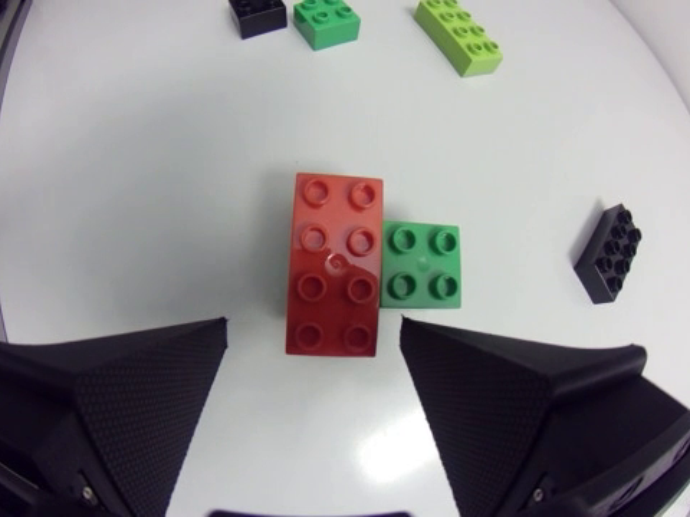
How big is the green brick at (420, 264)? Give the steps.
True size ≈ 3.1 cm
Opposite edges: (420, 223), (420, 308)
Size in pixels = 308 − 223 = 85 px
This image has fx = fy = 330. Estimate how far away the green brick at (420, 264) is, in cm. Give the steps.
Distance from the camera = focal length × true size ÷ size in pixels = 330 × 3.1 ÷ 85 = 12.0 cm
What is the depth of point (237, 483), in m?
0.125
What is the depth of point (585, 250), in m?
0.156
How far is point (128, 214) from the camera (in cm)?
15.2
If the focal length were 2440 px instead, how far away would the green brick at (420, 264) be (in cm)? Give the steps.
Distance from the camera = focal length × true size ÷ size in pixels = 2440 × 3.1 ÷ 85 = 89.0 cm
